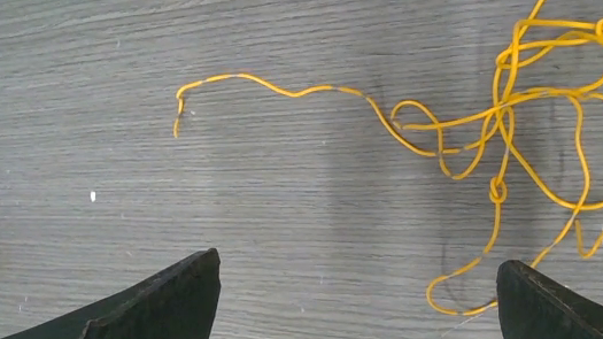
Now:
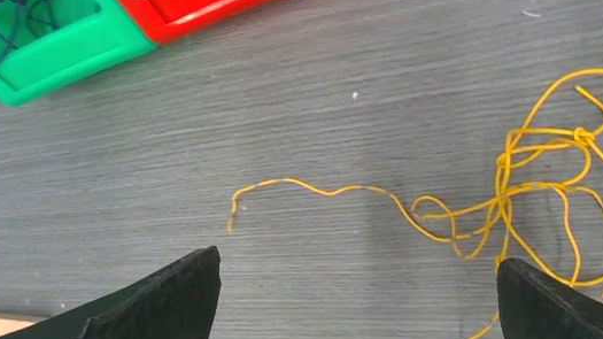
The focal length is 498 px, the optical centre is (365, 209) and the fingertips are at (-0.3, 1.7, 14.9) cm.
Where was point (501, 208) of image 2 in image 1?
[499, 119]
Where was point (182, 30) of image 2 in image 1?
out of view
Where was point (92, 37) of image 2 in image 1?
out of view
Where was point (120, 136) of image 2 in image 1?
[34, 20]
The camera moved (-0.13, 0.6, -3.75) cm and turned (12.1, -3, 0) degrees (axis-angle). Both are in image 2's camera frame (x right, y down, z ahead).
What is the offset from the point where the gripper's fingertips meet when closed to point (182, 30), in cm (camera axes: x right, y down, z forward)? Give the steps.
Match in image 1: out of view, so can't triangulate
Depth ≈ 26.9 cm
Right of the camera ≈ -10.0 cm
Down from the camera ≈ -9.8 cm
Offset = (right, down, depth) - fingertips = (-10.0, -9.8, 26.9) - (-0.3, 1.7, 14.9) = (-9.7, -11.5, 12.0) cm
If I closed now, would that point be between the fingertips? no
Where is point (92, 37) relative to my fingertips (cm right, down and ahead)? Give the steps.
Match in image 1: out of view, so can't triangulate
Depth ≈ 27.6 cm
Right of the camera ≈ -15.3 cm
Down from the camera ≈ -9.7 cm
Offset = (right, down, depth) - fingertips = (-15.3, -9.7, 27.6) - (-0.3, 1.7, 14.9) = (-15.0, -11.4, 12.7) cm
If I closed now, would that point be between the fingertips? no
